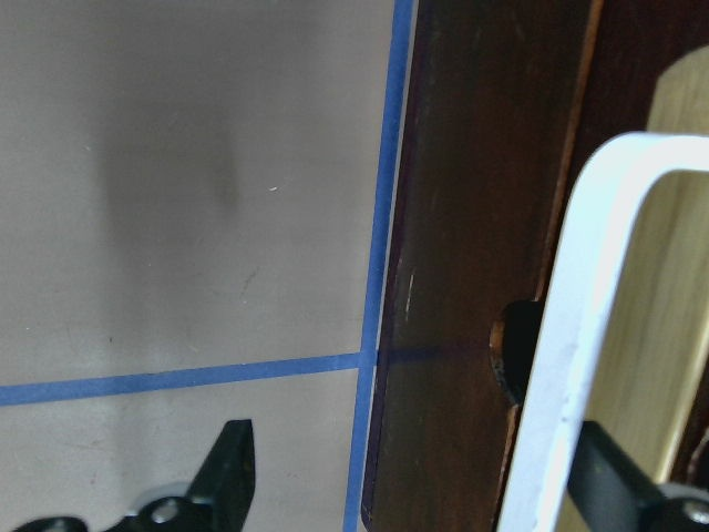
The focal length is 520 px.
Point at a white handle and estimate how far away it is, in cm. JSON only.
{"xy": [616, 177], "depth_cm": 11.7}
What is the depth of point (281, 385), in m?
0.291
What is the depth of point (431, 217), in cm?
24.0
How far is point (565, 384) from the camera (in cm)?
12.4
